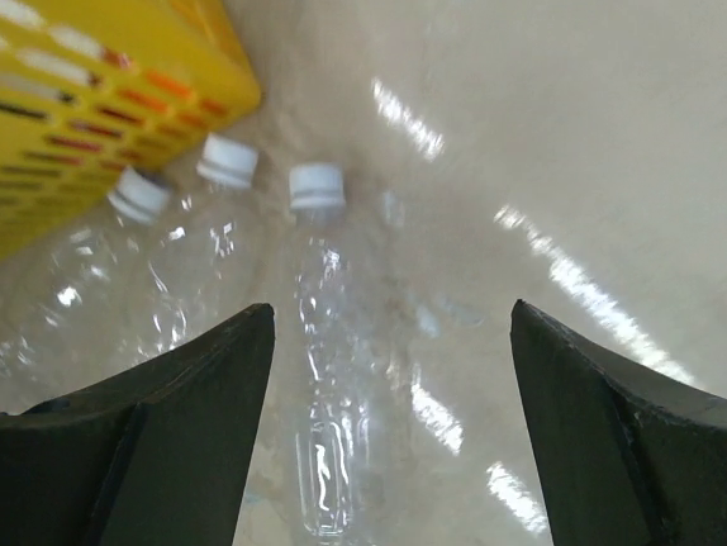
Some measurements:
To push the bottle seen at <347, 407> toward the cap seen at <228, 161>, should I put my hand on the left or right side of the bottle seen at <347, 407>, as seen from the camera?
Right.
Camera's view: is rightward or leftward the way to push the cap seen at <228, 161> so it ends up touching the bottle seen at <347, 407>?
Rightward.
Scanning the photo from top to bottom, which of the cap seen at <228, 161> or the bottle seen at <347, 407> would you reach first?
The cap.
